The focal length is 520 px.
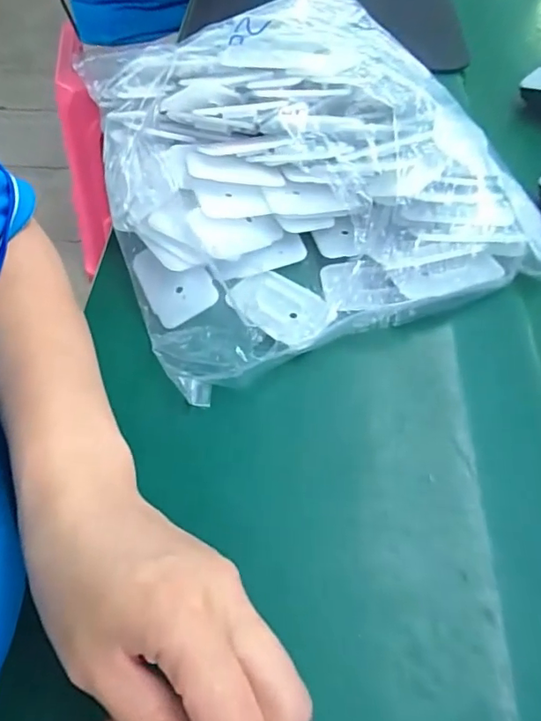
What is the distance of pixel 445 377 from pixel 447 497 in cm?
7.3

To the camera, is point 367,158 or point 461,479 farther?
point 367,158

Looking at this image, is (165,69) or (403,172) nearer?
(403,172)

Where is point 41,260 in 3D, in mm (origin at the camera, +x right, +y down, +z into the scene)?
(-136, -60, 292)

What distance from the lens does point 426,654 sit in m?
0.263

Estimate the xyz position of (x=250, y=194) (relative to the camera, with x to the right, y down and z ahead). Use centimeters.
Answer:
(-1.4, -11.9, 35.6)

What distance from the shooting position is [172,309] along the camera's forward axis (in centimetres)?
34.8

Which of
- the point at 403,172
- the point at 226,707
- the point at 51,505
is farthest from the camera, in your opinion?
the point at 403,172

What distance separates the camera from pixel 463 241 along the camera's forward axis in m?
0.336

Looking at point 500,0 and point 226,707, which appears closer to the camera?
point 226,707

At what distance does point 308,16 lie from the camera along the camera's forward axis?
0.391m

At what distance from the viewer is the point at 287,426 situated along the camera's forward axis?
12.32 inches

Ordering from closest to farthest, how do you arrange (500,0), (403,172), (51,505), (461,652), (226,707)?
1. (226,707)
2. (51,505)
3. (461,652)
4. (403,172)
5. (500,0)

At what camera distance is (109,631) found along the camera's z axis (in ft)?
0.587

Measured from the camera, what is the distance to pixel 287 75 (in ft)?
1.182

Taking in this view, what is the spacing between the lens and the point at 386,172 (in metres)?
0.341

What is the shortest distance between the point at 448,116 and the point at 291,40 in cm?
12.9

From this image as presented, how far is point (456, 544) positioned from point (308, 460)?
0.268 ft

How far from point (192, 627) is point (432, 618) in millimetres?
140

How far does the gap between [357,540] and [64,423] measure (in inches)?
6.29

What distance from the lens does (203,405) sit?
1.039 ft

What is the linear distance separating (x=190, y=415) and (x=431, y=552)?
0.148 metres

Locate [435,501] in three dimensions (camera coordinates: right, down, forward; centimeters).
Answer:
(8.5, 7.1, 29.4)
